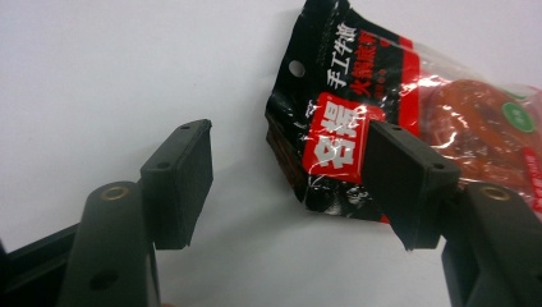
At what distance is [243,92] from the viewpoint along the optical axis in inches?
5.23

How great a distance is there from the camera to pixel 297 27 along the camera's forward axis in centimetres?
13.4

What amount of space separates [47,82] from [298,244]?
124mm

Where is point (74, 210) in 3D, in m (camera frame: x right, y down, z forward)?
(-0.071, 0.021, 0.100)

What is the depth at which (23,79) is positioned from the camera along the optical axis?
0.115 m

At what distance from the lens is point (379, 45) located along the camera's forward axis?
0.482 ft

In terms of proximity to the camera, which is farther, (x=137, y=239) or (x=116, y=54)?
(x=116, y=54)

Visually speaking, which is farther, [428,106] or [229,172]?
[428,106]

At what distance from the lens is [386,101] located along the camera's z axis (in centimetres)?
13.2

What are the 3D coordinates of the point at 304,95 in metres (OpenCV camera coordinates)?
(0.015, -0.026, 0.122)

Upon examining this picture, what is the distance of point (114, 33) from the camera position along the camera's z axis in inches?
5.19

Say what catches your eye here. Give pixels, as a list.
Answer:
- red-and-black crinkly plastic snack packet (396, 122)

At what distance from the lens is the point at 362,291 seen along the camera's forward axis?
10.8 cm

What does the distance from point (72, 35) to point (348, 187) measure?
5.58 inches

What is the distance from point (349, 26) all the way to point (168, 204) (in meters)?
0.131

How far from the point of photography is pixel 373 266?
0.368 ft

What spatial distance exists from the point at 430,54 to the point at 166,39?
0.486 ft
